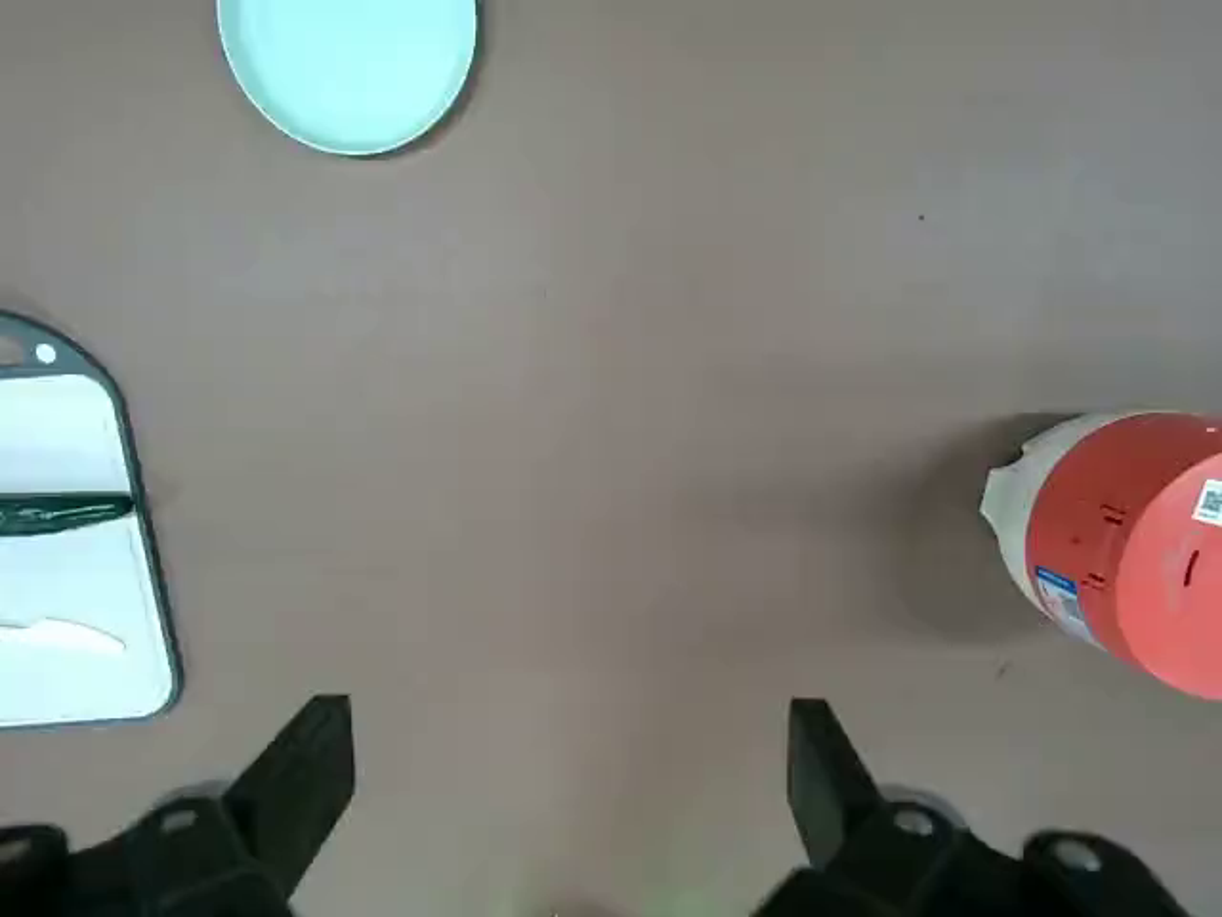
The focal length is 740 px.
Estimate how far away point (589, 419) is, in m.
0.611
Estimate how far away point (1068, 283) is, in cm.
58.9
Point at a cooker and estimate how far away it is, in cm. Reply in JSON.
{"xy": [1127, 554], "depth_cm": 44.8}
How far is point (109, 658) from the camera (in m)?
0.649
